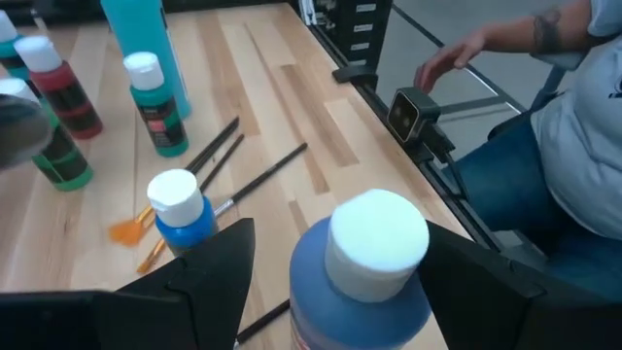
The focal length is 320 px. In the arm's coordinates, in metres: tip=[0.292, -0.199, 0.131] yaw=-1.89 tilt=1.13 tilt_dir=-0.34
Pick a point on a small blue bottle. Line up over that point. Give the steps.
Small blue bottle: at (357, 296)
Spot straight below the gripper: (342, 233)
Offset right in the picture ≈ 0.004 m
Offset up in the picture ≈ -0.020 m
Picture right, in the arm's axes = (cos(yaw), sin(yaw)) = (cos(-1.89), sin(-1.89)) = (-0.314, -0.949)
Picture up, in the arm's axes = (-sin(yaw), cos(yaw)) = (0.949, -0.314)
Move = offset right × picture right + offset up × picture up = 0.004 × (-0.314, -0.949) + (-0.020) × (0.949, -0.314) = (-0.020, 0.002) m
Goal = tip + move = (0.292, -0.199) + (-0.020, 0.002) = (0.272, -0.197) m
Length of the move = √((-0.020)² + 0.002²) = 0.02010 m
Already lined up (within 0.02 m)? 0.02010 ≥ 0.02, so no
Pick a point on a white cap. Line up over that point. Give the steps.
White cap: at (379, 234)
Spot straight below the gripper: (342, 233)
Offset right in the picture ≈ 0.009 m
Offset up in the picture ≈ -0.010 m
Picture right, in the arm's axes = (cos(yaw), sin(yaw)) = (cos(-1.89), sin(-1.89)) = (-0.314, -0.949)
Picture up, in the arm's axes = (-sin(yaw), cos(yaw)) = (0.949, -0.314)
Move = offset right × picture right + offset up × picture up = 0.009 × (-0.314, -0.949) + (-0.010) × (0.949, -0.314) = (-0.012, -0.005) m
Goal = tip + move = (0.292, -0.199) + (-0.012, -0.005) = (0.280, -0.204) m
Length of the move = √((-0.012)² + (-0.005)²) = 0.013 m
Already lined up (within 0.02 m)? 0.013 < 0.02, so yes
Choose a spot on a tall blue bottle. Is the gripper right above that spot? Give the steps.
Tall blue bottle: at (137, 20)
Spot straight below the gripper: (342, 233)
Offset right in the picture ≈ -0.165 m
Offset up in the picture ≈ 0.229 m
Picture right, in the arm's axes = (cos(yaw), sin(yaw)) = (cos(-1.89), sin(-1.89)) = (-0.314, -0.949)
Picture up, in the arm's axes = (-sin(yaw), cos(yaw)) = (0.949, -0.314)
Move = offset right × picture right + offset up × picture up = -0.165 × (-0.314, -0.949) + 0.229 × (0.949, -0.314) = (0.269, 0.085) m
Goal = tip + move = (0.292, -0.199) + (0.269, 0.085) = (0.561, -0.114) m
Length of the move = √(0.269² + 0.085²) = 0.282 m
Lined up (within 0.02 m)? 0.282 ≥ 0.02, so no
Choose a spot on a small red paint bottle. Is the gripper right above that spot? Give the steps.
Small red paint bottle: at (52, 77)
Spot straight below the gripper: (342, 233)
Offset right in the picture ≈ -0.250 m
Offset up in the picture ≈ 0.206 m
Picture right, in the arm's axes = (cos(yaw), sin(yaw)) = (cos(-1.89), sin(-1.89)) = (-0.314, -0.949)
Picture up, in the arm's axes = (-sin(yaw), cos(yaw)) = (0.949, -0.314)
Move = offset right × picture right + offset up × picture up = -0.250 × (-0.314, -0.949) + 0.206 × (0.949, -0.314) = (0.274, 0.173) m
Goal = tip + move = (0.292, -0.199) + (0.274, 0.173) = (0.566, -0.026) m
Length of the move = √(0.274² + 0.173²) = 0.324 m
Lined up (within 0.02 m)? 0.324 ≥ 0.02, so no
